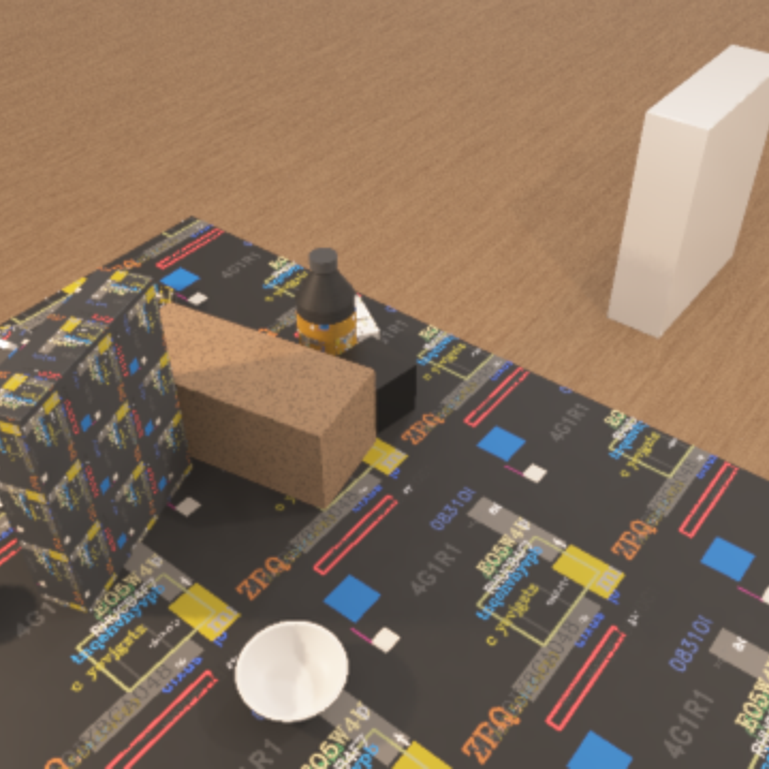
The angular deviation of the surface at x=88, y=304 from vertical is 90 degrees.
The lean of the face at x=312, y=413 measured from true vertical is 90 degrees.
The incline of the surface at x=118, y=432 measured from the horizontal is 90 degrees.
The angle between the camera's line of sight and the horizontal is 41 degrees.
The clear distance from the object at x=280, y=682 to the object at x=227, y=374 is 14.8 centimeters.
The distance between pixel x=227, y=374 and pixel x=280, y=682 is 30.3 centimeters.
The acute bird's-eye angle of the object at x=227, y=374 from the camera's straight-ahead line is 62 degrees.
